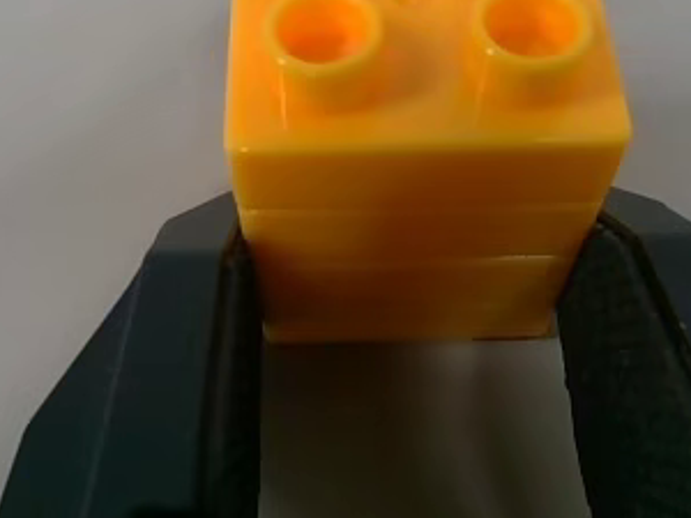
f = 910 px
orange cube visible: yes
